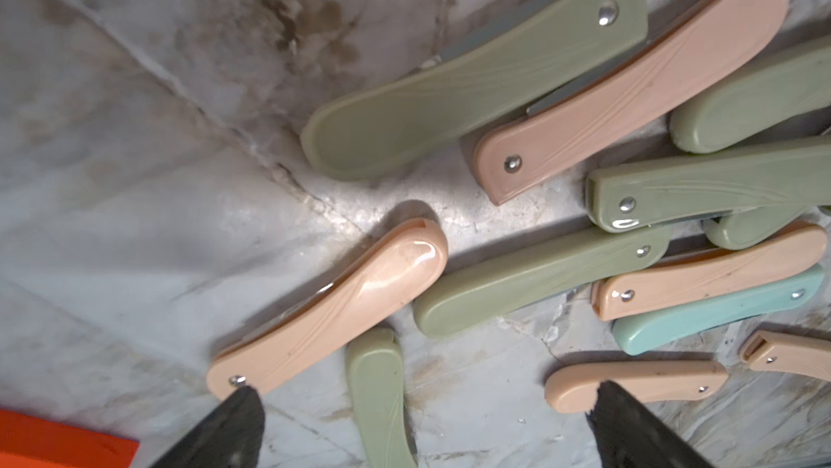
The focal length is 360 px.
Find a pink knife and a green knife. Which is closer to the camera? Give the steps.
Pink knife: at (327, 305), depth ≈ 11.8 cm
Green knife: at (382, 414), depth ≈ 14.6 cm
Comparison: 11.8 < 14.6
Closer: pink knife
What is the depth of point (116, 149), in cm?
9.5
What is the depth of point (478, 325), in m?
0.147
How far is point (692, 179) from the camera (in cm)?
11.7
